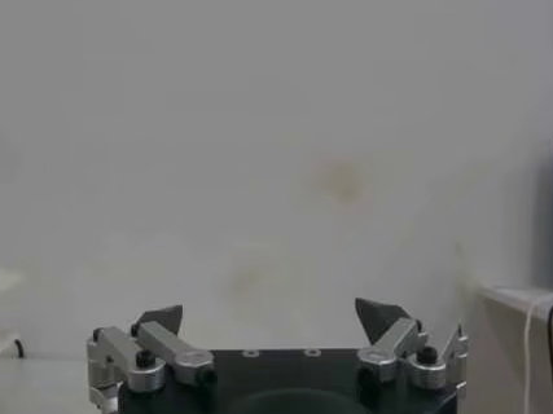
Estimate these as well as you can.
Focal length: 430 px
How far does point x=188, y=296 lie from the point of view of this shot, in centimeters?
roughly 71.1 centimeters
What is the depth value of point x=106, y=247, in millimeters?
roughly 699 millimeters
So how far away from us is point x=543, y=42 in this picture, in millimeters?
roughly 744 millimeters
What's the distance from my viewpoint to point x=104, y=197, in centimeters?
roughly 70.1 centimeters
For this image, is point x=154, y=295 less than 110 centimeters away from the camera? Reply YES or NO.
YES
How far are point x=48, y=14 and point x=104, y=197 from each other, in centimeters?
roughly 32.1 centimeters
